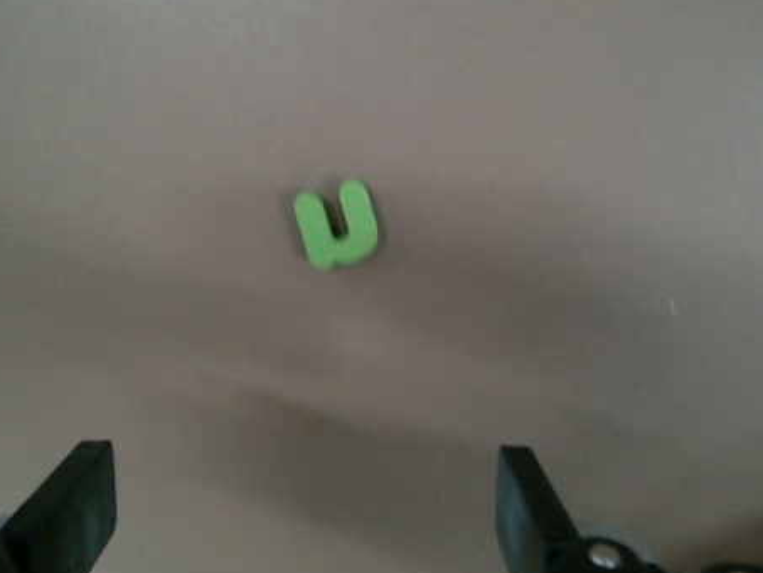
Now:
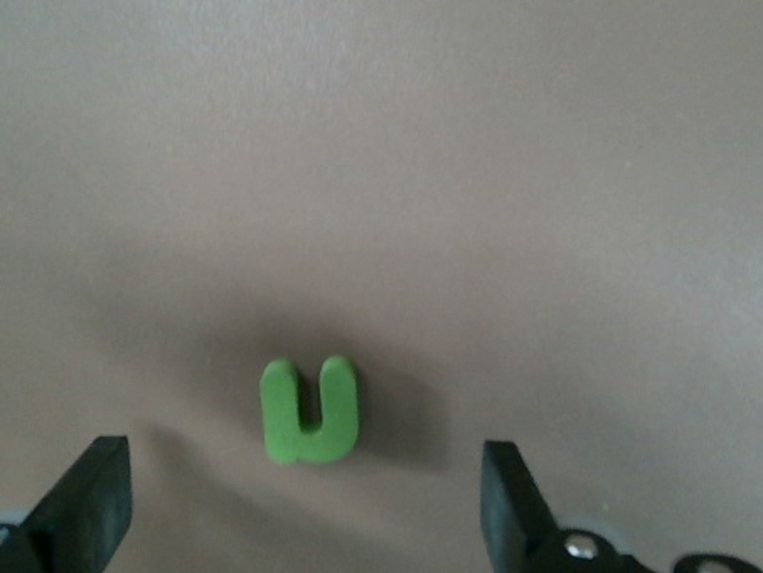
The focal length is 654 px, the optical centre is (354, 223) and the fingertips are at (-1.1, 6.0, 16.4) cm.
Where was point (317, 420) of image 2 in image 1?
[344, 229]
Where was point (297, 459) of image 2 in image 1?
[334, 262]
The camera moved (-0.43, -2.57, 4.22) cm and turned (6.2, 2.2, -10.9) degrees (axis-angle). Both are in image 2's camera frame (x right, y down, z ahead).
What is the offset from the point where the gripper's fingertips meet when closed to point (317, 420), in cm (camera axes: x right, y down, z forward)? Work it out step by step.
In image 1: (344, 229)
Lens distortion: small
Corrected for the turn = (344, 229) rotated by (-6.2, -2.2, 10.9) degrees = (311, 295)
Parallax in y = 295 - 420 = -125 px
Pixels from centre = 295 - 223 = 72 px
Depth = (focal length * move down - pixels from centre * move ahead) / parallax = (654 * (-2.57) - 72 * 4.22) / (-125) = (-1680.78 - 303.84) / (-125) = -1984.62 / (-125) = 15.9 cm
Right of the camera = (x - centre x) * depth / focal length = (317 - 354) * 15.9 / 654 = -0.9 cm
Down from the camera = (y - centre y) * depth / focal length = (420 - 223) * 15.9 / 654 = 4.8 cm
Offset = (right, down, depth) - fingertips = (-0.9, 4.8, 15.9) - (-1.1, 6.0, 16.4) = (0.2, -1.2, -0.5) cm
Is that point where the fingertips would close? maybe
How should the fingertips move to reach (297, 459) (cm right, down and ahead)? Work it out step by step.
In image 1: (334, 262)
Lens distortion: small
Corrected for the turn = (334, 262) rotated by (-6.2, -2.2, 10.9) degrees = (295, 327)
Parallax in y = 327 - 459 = -132 px
Pixels from centre = 327 - 223 = 104 px
Depth = (focal length * move down - pixels from centre * move ahead) / parallax = (654 * (-2.57) - 104 * 4.22) / (-132) = (-1680.78 - 438.88) / (-132) = -2119.66 / (-132) = 16.1 cm
Right of the camera = (x - centre x) * depth / focal length = (297 - 354) * 16.1 / 654 = -1.4 cm
Down from the camera = (y - centre y) * depth / focal length = (459 - 223) * 16.1 / 654 = 5.8 cm
Offset = (right, down, depth) - fingertips = (-1.4, 5.8, 16.1) - (-1.1, 6.0, 16.4) = (-0.3, -0.2, -0.3) cm
Is that point where the fingertips would close? yes
